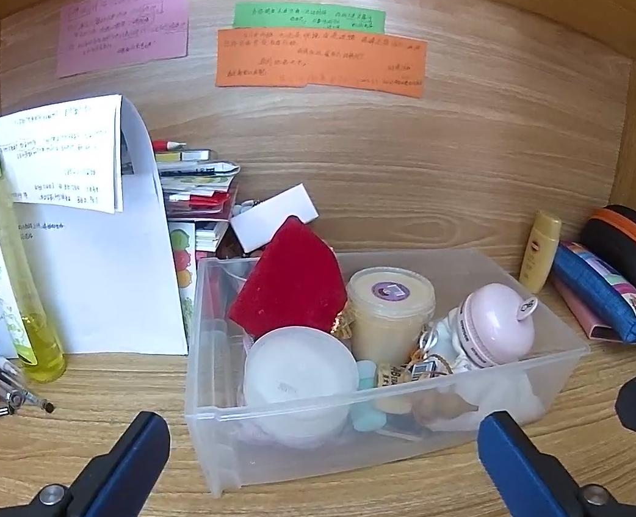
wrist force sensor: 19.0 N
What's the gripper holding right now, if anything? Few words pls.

Nothing, it's empty

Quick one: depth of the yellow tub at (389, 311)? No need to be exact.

The camera is separated from the yellow tub at (389, 311) by 10 inches.

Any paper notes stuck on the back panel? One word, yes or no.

Yes

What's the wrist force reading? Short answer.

19.0 N

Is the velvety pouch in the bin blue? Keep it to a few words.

No, it's red

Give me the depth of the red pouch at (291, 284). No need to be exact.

From where the picture was taken, the red pouch at (291, 284) is about 9 inches away.

